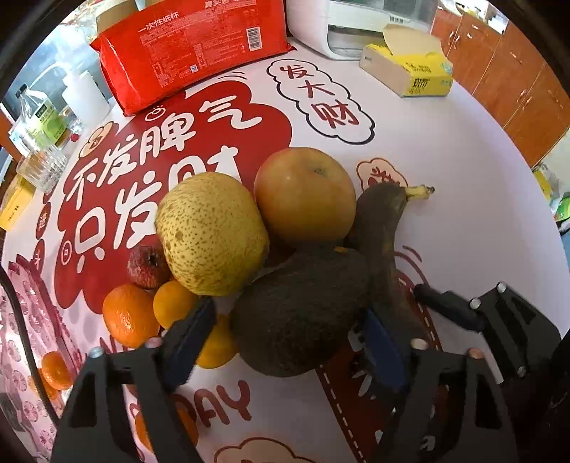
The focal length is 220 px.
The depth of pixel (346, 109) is 21.4 cm.
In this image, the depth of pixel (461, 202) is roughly 17.2 cm.
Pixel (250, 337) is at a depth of 9.2 cm.
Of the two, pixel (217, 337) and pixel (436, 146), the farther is pixel (436, 146).
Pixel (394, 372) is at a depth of 6.4 cm.
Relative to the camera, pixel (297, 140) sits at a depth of 19.5 cm.
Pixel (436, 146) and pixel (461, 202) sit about 7.7 cm from each other.
